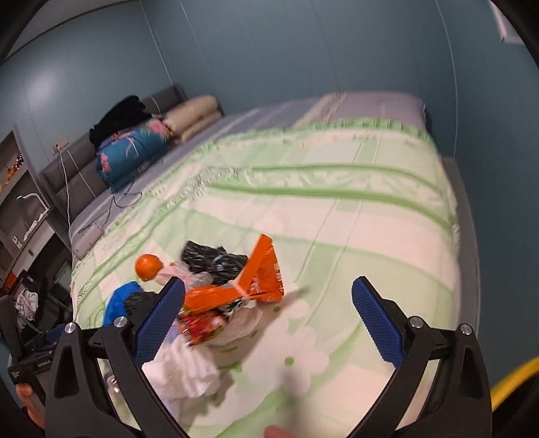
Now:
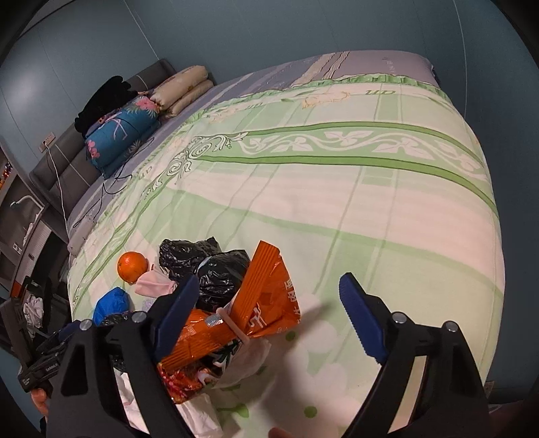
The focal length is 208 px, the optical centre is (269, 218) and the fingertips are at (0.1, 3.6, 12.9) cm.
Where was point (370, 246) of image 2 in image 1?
[335, 251]
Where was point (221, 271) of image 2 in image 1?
[231, 262]
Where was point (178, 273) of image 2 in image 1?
[198, 264]
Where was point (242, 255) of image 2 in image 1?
[245, 256]
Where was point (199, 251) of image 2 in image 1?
[214, 250]
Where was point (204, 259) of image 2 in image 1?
[218, 255]
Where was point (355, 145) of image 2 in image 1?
[335, 182]
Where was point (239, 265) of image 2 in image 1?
[243, 260]
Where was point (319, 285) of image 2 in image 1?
[298, 277]
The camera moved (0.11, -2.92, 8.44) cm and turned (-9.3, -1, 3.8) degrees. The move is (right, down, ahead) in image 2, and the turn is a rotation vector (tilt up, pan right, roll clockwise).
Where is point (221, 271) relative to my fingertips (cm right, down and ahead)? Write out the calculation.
In image 1: (231, 262)
Lens distortion: small
Without the rotation = (231, 262) rotated by (9.3, 1, -3.8) degrees = (237, 230)
Shift in y = 230 − 271 = -41 px
Pixels from centre = 230 − 218 = 12 px
Depth = (focal length × move down − pixels from centre × move ahead) ÷ shift = (208 × (-2.92) − 12 × 8.44) ÷ (-41) = (-607.36 − 101.28) ÷ (-41) = -708.64 ÷ (-41) = 17.3 cm
Right of the camera ≈ -4.2 cm
Down from the camera ≈ 4.6 cm
Offset = (right, down, depth) − fingertips = (-4.2, 4.6, 17.3) − (0.1, 3.6, 12.9) = (-4.3, 1.0, 4.4) cm
Between the fingers? no
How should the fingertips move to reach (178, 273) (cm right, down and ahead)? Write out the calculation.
In image 1: (198, 264)
Lens distortion: small
Without the rotation = (198, 264) rotated by (9.3, 1, -3.8) degrees = (206, 234)
Shift in y = 234 − 273 = -39 px
Pixels from centre = 234 − 218 = 16 px
Depth = (focal length × move down − pixels from centre × move ahead) ÷ shift = (208 × (-2.92) − 16 × 8.44) ÷ (-39) = (-607.36 − 135.04) ÷ (-39) = -742.4 ÷ (-39) = 19.0 cm
Right of the camera ≈ -9.1 cm
Down from the camera ≈ 5.5 cm
Offset = (right, down, depth) − fingertips = (-9.1, 5.5, 19.0) − (0.1, 3.6, 12.9) = (-9.2, 1.9, 6.1) cm
Between the fingers? no
